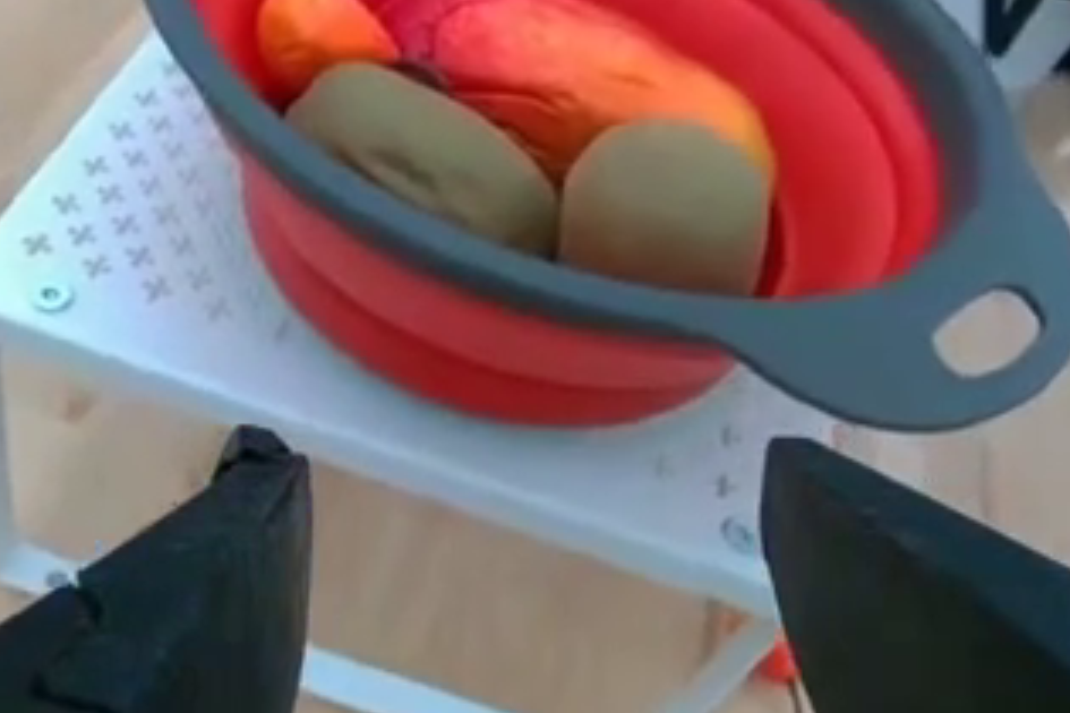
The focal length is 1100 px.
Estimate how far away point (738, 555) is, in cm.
25.4
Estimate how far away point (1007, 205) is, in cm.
23.0
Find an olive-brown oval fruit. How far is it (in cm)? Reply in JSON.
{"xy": [667, 188], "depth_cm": 23.3}
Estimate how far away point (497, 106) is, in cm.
27.5
